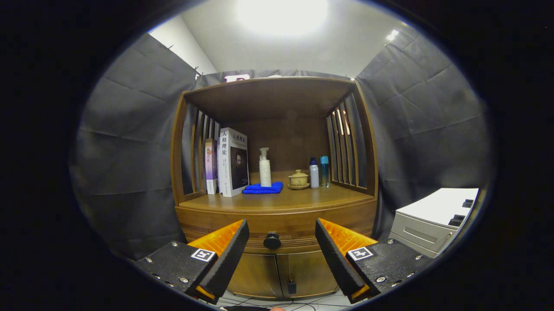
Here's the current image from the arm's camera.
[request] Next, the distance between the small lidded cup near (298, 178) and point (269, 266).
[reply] About 37.6 cm.
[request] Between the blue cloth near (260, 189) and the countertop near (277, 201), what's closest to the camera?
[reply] The countertop is nearer the lens.
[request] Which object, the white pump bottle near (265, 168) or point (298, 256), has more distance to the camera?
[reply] The white pump bottle near (265, 168) lies farther out.
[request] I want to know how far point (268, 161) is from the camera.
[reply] About 56.8 cm from the camera.
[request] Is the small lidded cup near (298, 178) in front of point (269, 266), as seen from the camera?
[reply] No
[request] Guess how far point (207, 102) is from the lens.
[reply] About 41.7 cm.
